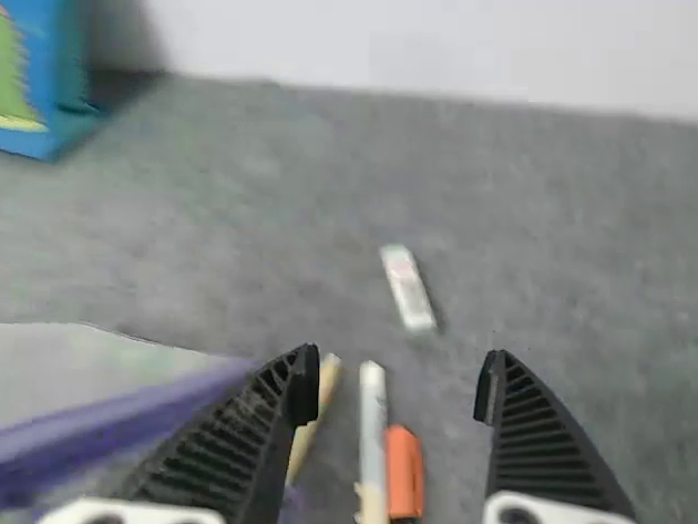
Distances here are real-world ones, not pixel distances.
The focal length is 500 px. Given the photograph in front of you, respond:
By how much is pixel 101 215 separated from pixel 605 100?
39.6 centimetres

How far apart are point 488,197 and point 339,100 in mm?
176

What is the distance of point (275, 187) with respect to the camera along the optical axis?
385mm

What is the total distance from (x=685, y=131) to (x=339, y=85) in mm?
279

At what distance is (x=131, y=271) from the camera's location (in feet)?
1.148

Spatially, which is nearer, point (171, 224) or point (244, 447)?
point (244, 447)

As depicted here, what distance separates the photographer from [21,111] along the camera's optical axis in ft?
1.459

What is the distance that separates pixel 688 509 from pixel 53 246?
420 mm

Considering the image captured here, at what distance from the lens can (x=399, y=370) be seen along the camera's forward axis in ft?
0.903

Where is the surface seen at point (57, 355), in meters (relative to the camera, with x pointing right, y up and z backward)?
(-0.180, -0.057, -0.314)

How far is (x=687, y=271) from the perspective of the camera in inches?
11.24

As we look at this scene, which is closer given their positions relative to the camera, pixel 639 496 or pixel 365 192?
pixel 639 496

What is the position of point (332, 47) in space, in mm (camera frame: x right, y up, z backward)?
(-14, 184, -430)

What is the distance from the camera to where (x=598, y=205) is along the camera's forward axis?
0.325 m

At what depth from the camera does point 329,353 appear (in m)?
0.288

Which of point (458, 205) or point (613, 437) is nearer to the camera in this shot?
point (613, 437)

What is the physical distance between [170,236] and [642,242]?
31.6 cm

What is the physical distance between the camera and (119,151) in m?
0.445

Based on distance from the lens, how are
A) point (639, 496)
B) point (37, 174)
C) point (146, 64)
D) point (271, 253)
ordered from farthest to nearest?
point (146, 64)
point (37, 174)
point (271, 253)
point (639, 496)

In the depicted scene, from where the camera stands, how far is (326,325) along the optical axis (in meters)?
0.300

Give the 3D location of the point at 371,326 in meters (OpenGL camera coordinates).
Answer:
(0.013, -0.038, -0.295)

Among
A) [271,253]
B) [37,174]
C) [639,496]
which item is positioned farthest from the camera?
[37,174]

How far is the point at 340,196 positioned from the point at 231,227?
83mm
